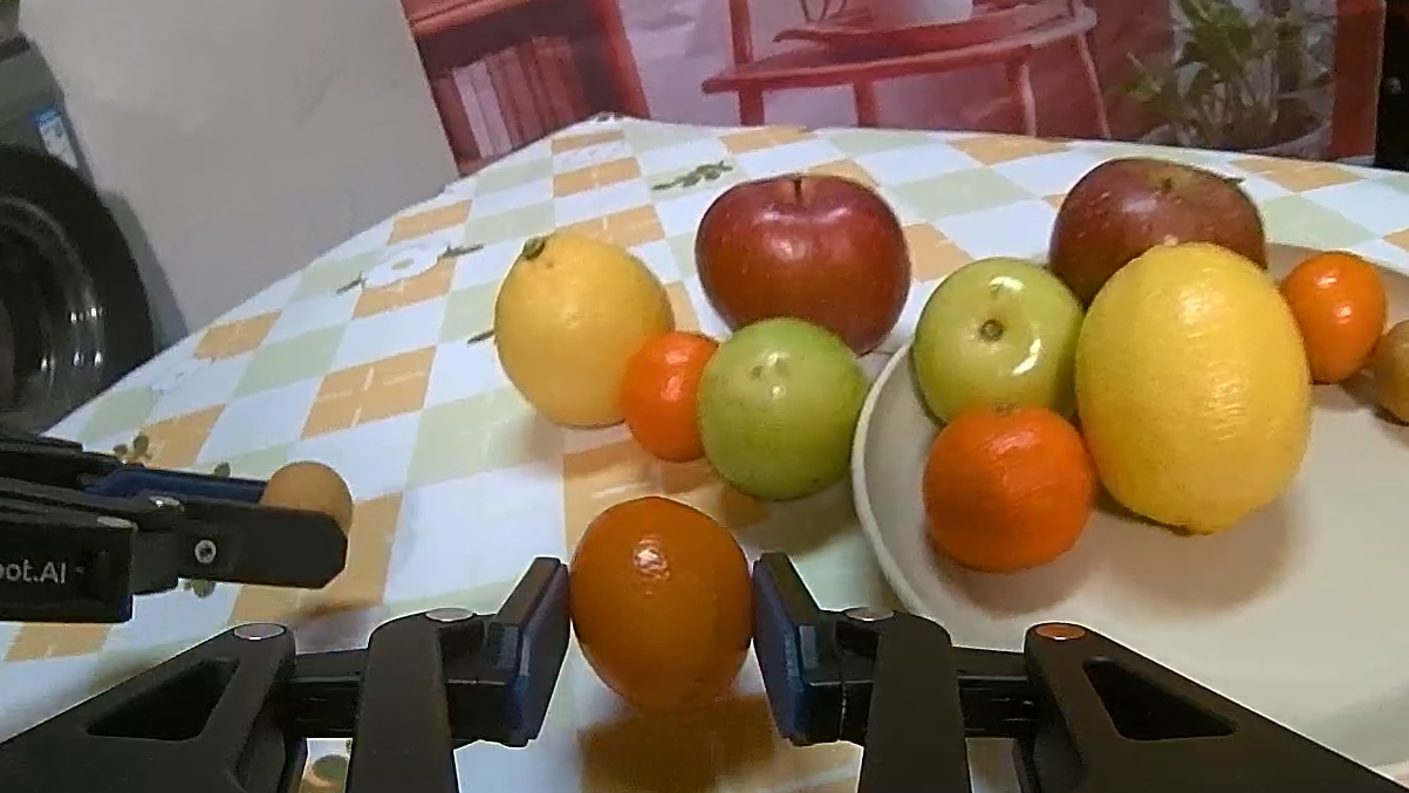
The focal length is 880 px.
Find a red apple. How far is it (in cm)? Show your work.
Pixel: (788, 246)
Edges: (697, 235), (910, 277)
Apparent size = sqrt((910 - 697)**2 + (277 - 235)**2) = 217 px
Physical size ~ 6.7 cm
Depth = focal length * physical size / apparent size = 880 * 6.7 / 217 = 27.2 cm
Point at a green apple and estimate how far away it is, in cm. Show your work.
Pixel: (781, 394)
Edges: (759, 498), (798, 320)
Apparent size = sqrt((798 - 759)**2 + (498 - 320)**2) = 182 px
Physical size ~ 4.5 cm
Depth = focal length * physical size / apparent size = 880 * 4.5 / 182 = 21.8 cm
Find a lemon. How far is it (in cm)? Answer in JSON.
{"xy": [1191, 351], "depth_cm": 15.0}
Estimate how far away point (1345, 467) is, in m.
0.17
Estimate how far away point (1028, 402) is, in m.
0.19
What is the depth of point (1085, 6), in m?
0.84
